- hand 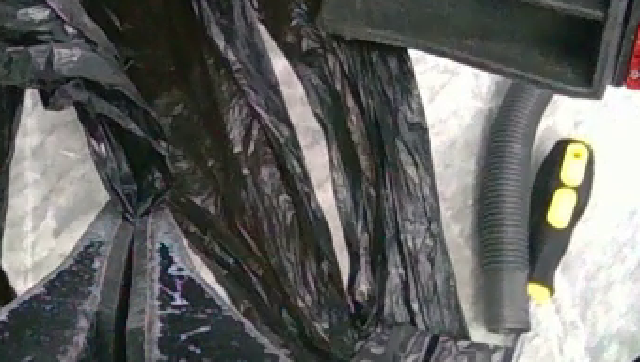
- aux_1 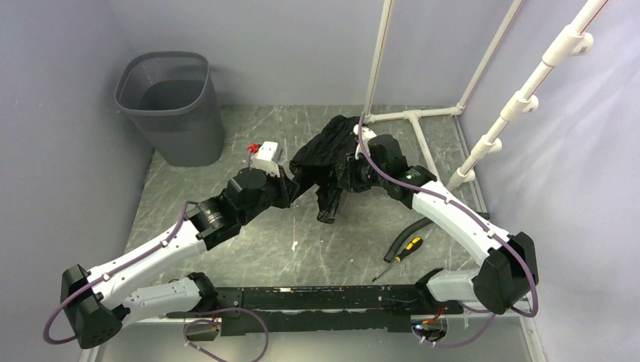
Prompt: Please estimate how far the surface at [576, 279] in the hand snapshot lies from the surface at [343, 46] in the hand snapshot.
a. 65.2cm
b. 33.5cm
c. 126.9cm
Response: b

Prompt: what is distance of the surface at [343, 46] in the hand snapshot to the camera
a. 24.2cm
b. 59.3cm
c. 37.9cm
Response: a

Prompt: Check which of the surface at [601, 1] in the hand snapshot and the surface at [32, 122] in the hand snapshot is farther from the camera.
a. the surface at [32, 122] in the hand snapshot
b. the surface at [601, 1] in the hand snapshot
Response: a

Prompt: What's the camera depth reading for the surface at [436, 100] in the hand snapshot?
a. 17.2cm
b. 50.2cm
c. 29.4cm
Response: b

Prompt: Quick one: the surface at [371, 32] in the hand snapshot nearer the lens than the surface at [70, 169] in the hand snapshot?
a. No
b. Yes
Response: b

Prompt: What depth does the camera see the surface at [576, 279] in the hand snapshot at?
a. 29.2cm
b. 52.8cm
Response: b

